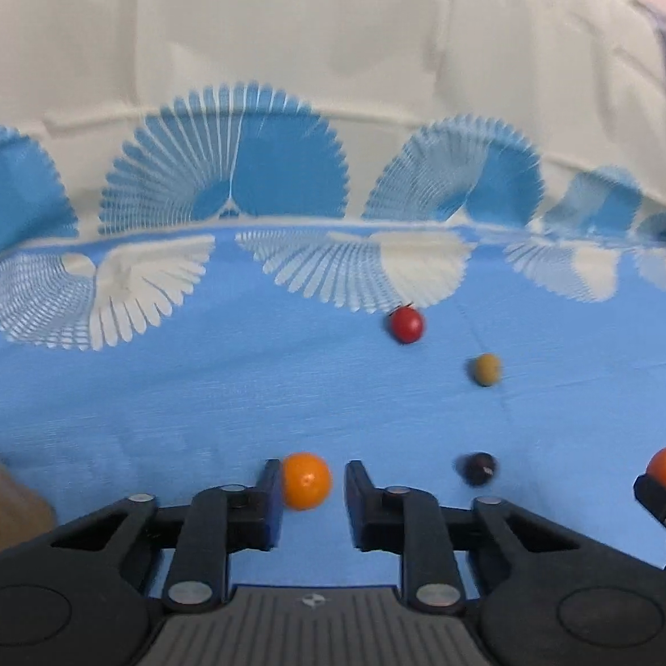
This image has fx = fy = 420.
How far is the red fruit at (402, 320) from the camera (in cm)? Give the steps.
Actual size ≈ 3.3 cm
Edges: (393, 311), (419, 337)
Size in pixels = √((419 - 393)² + (337 - 311)²) = 37 px
Depth = focal length · actual size / size in pixels = 420 · 3.3 / 37 = 37.5 cm
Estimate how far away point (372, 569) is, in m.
0.257
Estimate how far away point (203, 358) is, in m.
0.340
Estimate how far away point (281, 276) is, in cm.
40.3
